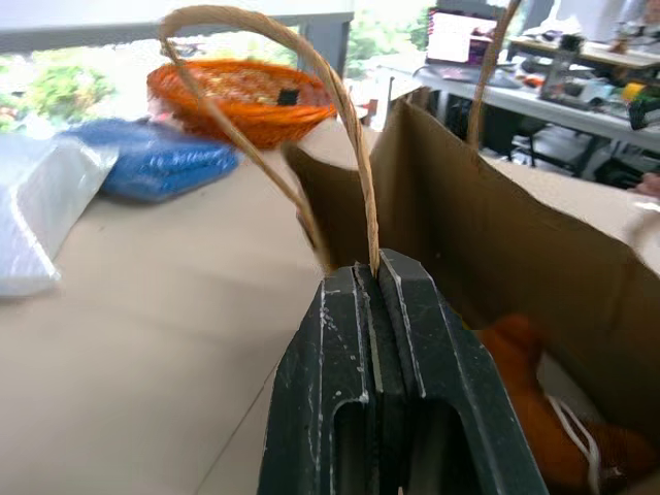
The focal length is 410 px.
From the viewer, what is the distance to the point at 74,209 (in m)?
0.382

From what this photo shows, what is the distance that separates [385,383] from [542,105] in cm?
132.1

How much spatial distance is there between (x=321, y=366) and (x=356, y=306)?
0.050 ft

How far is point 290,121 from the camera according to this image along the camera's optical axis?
526 mm

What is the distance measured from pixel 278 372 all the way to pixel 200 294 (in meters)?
0.287

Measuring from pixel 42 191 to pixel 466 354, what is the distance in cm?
38.1

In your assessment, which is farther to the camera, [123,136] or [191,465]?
[123,136]

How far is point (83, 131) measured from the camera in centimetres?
44.0

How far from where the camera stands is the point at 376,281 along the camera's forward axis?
0.281 ft

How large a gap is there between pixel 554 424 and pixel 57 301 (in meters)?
0.354

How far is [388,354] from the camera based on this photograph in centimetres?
6.5

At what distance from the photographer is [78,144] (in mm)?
387

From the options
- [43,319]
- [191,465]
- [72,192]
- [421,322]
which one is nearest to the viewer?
[421,322]

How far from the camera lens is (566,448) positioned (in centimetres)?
22.7

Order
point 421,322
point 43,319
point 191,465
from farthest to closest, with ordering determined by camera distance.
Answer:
point 43,319
point 191,465
point 421,322

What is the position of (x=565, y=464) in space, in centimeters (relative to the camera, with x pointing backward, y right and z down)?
(-22.2, 13.0, 12.2)

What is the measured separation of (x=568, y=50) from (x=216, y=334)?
1.290 m

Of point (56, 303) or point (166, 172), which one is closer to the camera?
point (56, 303)

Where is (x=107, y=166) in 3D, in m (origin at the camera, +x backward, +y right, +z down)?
(-0.409, -0.226, -0.081)

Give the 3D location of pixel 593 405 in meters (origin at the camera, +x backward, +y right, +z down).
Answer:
(-0.259, 0.170, 0.104)

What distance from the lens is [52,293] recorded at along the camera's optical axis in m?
0.313

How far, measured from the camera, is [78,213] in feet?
1.274

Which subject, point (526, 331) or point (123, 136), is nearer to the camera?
point (526, 331)
